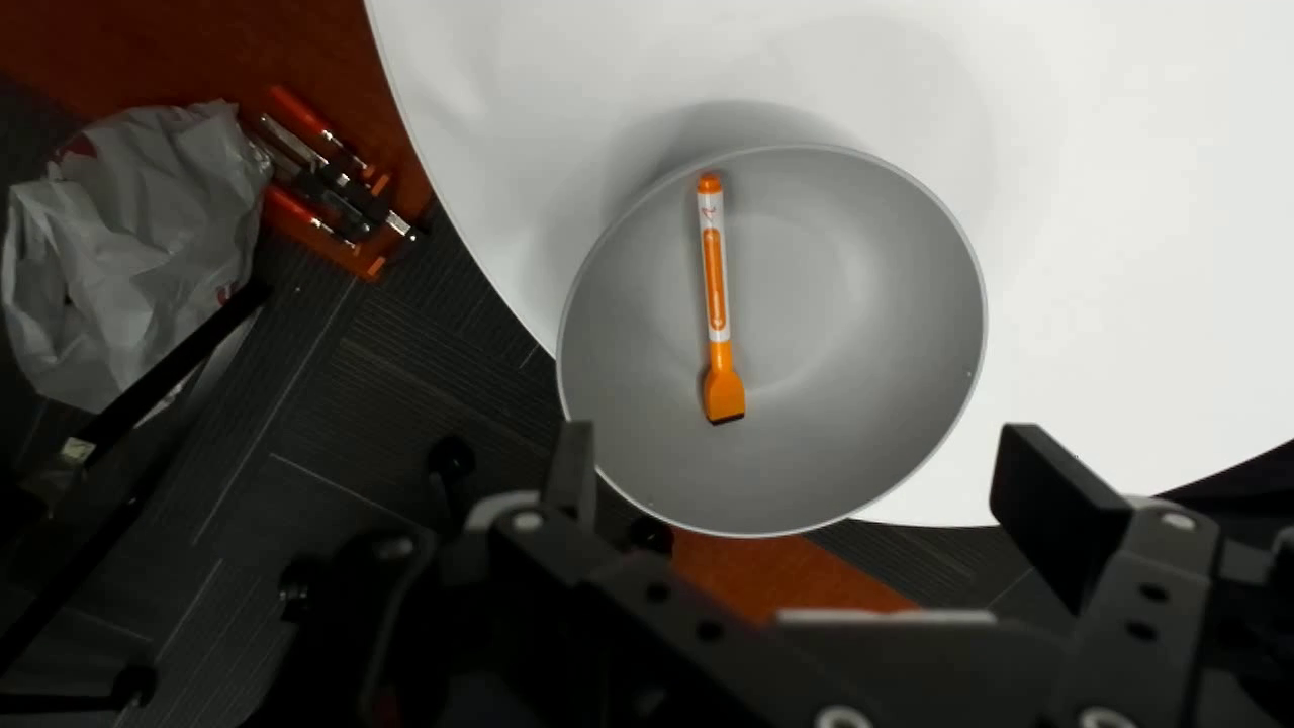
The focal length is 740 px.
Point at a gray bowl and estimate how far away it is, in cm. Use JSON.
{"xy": [840, 405], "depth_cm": 36.0}
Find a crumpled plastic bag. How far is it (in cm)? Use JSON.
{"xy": [141, 252], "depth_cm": 79.8}
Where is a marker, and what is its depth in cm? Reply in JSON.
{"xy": [718, 272], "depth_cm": 31.4}
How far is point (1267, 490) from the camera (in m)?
1.354
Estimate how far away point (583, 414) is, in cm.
29.5
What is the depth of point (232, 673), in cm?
140.9
